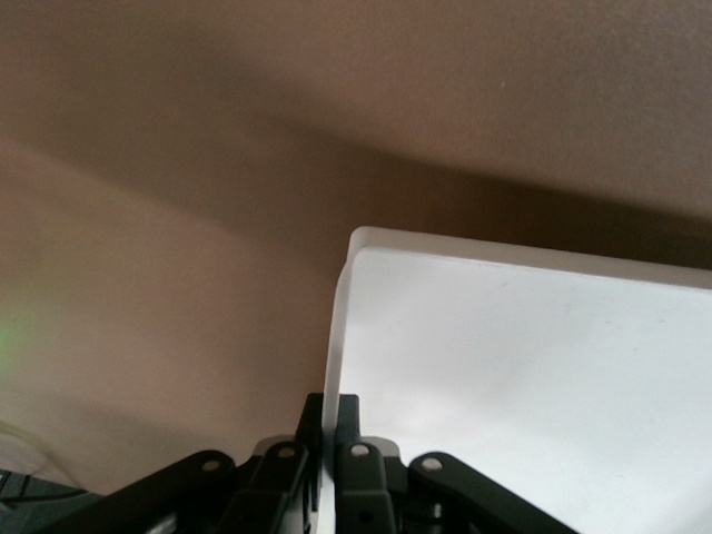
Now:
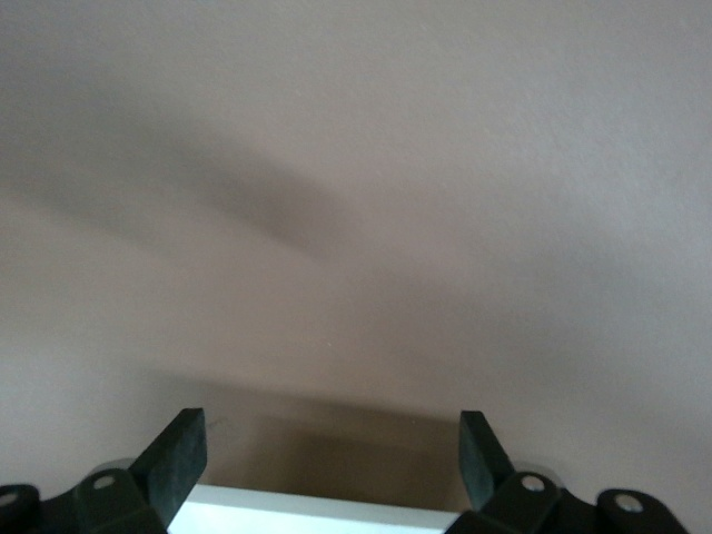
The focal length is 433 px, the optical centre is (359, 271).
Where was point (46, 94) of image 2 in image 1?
[104, 78]
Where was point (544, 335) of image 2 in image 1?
out of view
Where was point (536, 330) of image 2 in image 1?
out of view
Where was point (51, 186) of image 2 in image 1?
[129, 194]
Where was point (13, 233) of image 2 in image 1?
[91, 239]
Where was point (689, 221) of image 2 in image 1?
out of view
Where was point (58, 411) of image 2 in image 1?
[163, 383]
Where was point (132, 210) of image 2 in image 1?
[236, 226]
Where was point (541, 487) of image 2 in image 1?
on the gripper
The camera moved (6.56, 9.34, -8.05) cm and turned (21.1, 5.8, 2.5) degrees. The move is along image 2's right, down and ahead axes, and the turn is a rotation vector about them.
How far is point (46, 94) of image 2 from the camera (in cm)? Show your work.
Match in image 1: (104, 78)
Lens distortion: small
Corrected for the turn = (104, 78) rotated by (-21.1, -5.8, -2.5) degrees = (62, 254)
Parallax in y = 254 - 94 = 160 px
Pixels from centre = 254 - 271 = -17 px
Depth = (focal length * move down - pixels from centre * move ahead) / parallax = (433 * 9.34 - (-17) * (-8.05)) / 160 = (4044.22 - 136.85) / 160 = 3907.37 / 160 = 24.4 cm
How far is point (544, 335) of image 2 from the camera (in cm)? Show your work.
Match in image 1: out of view, so can't triangulate
Depth by eye: about 30.6 cm
